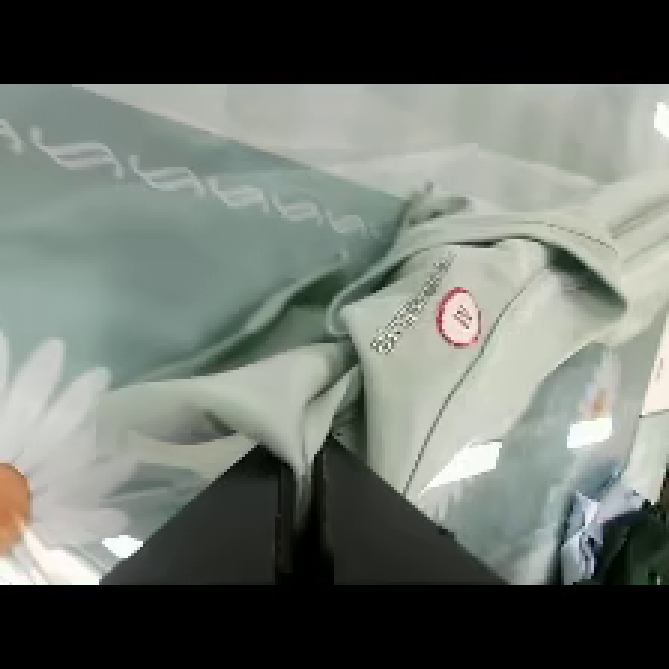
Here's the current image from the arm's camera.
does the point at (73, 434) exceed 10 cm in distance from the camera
yes

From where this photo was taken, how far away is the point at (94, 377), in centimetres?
24.8 cm

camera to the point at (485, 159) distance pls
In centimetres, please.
42.4 cm

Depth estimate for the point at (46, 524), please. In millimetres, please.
246 mm

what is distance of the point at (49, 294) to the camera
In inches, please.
9.0 in

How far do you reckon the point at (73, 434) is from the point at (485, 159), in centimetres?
29.3 cm

